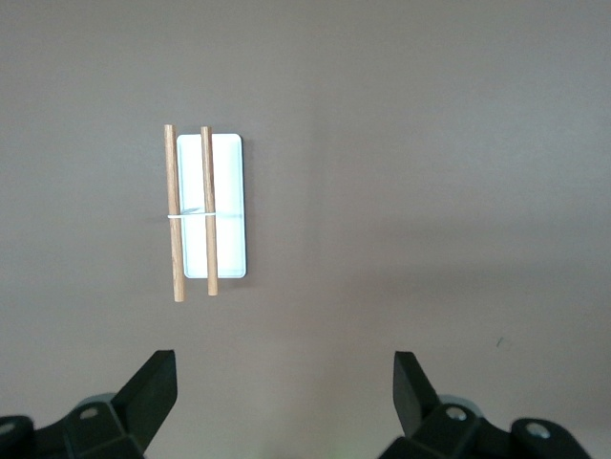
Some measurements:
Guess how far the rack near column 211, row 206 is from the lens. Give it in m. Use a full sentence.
The distance from the camera to the rack near column 211, row 206 is 0.545 m.

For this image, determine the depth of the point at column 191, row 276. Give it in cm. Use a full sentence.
The estimated depth of the point at column 191, row 276 from the camera is 64.1 cm.

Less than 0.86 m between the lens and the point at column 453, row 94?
Yes

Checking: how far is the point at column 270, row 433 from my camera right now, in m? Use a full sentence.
The camera is separated from the point at column 270, row 433 by 0.681 m.

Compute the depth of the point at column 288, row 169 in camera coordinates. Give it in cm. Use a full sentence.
The z-distance from the camera to the point at column 288, row 169 is 62.1 cm.

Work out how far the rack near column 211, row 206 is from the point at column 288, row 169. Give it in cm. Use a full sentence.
The distance from the rack near column 211, row 206 to the point at column 288, row 169 is 14.9 cm.

